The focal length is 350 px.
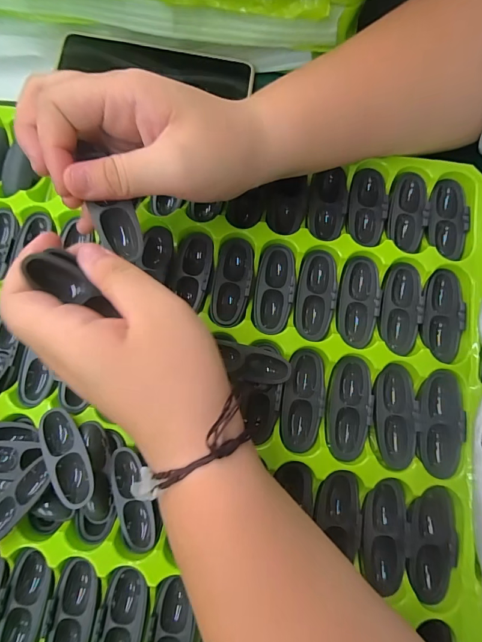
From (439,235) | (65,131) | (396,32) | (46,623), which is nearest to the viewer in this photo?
(65,131)

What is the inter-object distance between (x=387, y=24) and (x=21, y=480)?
0.384 m

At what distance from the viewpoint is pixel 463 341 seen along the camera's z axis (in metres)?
0.251

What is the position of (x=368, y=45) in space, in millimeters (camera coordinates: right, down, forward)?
(83, -181, 231)

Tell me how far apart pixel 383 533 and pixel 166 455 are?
16.5 cm

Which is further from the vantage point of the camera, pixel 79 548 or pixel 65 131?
pixel 79 548

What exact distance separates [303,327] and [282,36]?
0.233 metres

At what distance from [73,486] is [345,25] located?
37.7 cm

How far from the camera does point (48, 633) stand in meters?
0.207

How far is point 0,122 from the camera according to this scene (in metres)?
0.287

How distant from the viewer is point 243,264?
10.35 inches

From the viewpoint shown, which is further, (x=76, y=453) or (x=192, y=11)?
(x=192, y=11)

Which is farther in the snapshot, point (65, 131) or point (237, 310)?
point (237, 310)

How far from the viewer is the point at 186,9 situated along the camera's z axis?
0.271m

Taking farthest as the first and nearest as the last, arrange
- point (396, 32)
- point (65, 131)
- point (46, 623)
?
1. point (396, 32)
2. point (46, 623)
3. point (65, 131)

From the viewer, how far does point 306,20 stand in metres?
0.270

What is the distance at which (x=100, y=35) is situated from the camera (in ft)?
0.970

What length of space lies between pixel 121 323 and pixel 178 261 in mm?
114

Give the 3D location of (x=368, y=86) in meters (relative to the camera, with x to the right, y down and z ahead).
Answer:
(0.081, -0.150, 0.225)

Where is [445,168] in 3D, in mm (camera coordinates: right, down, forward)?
(156, -117, 270)

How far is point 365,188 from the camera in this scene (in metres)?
0.280

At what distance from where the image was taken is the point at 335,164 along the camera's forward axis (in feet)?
0.823

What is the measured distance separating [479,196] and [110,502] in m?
0.338
